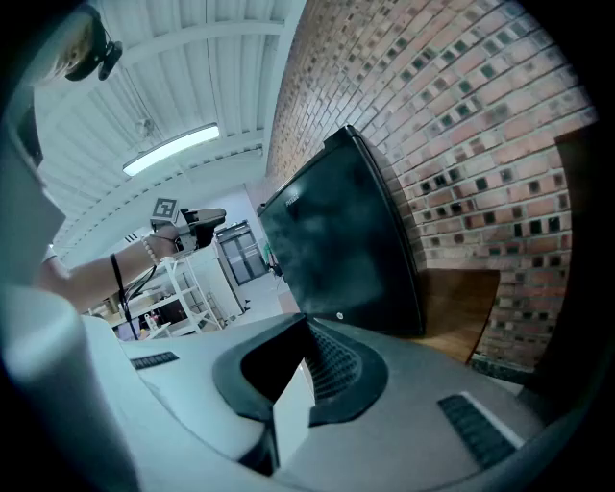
- From the surface at column 342, row 205, how far is the surface at column 256, row 267? In metres, please.
= 5.795
- How much is the distance from the surface at column 343, row 288 to the surface at column 334, row 199? In metres, please.
= 0.215
- Tell which is farther away: the surface at column 249, row 109 or the surface at column 334, row 199.
= surface at column 249, row 109
- Estimate how far from the lens the surface at column 343, row 238 is. In metres, please.
= 0.307
- Distance between the surface at column 326, row 355 and the surface at column 343, row 238 please
In metres, please.
= 0.250
- From where this photo was taken, how far away is the surface at column 342, row 205? In metres, please.
= 0.286
- For my depth test, please say which of the surface at column 343, row 288 and the surface at column 326, row 355 is the farther object.
= surface at column 343, row 288
- Camera-to-surface at column 256, row 267 range? In metres, please.
= 5.579
